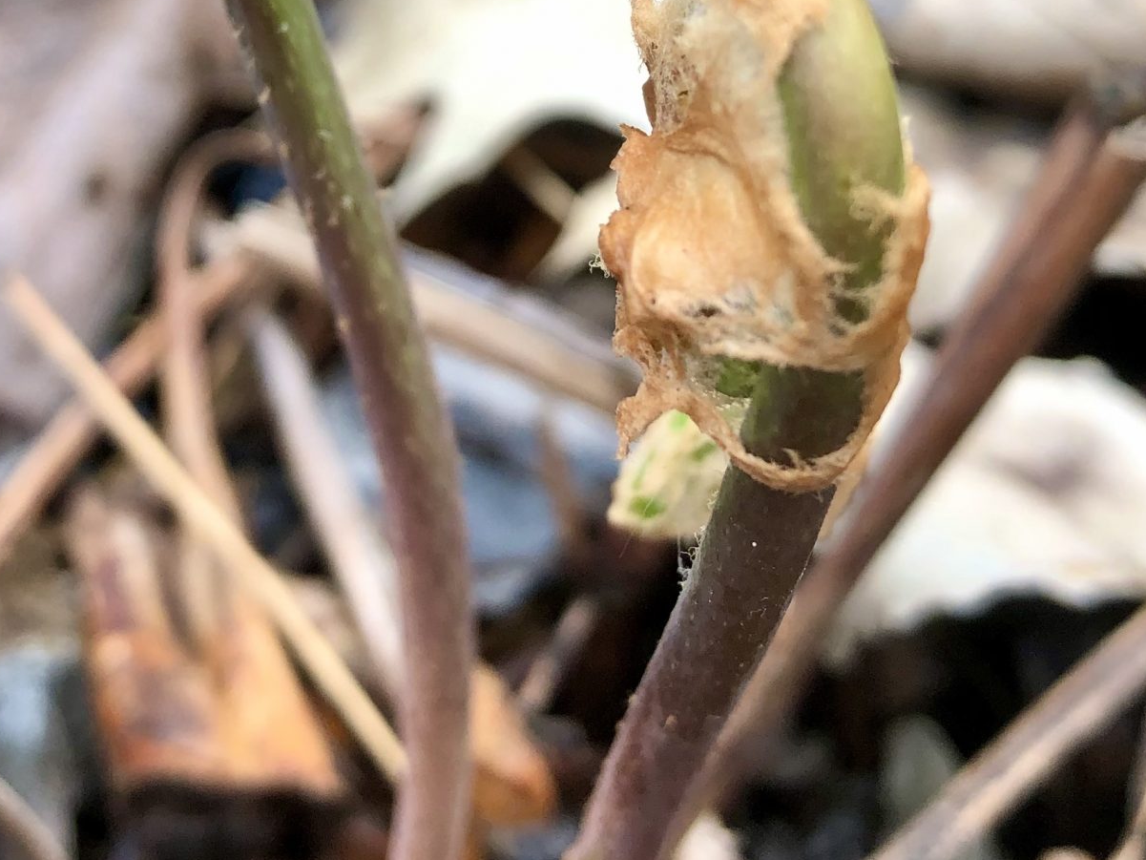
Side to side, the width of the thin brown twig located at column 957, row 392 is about 3 mm.
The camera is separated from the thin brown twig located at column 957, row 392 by 134 mm.
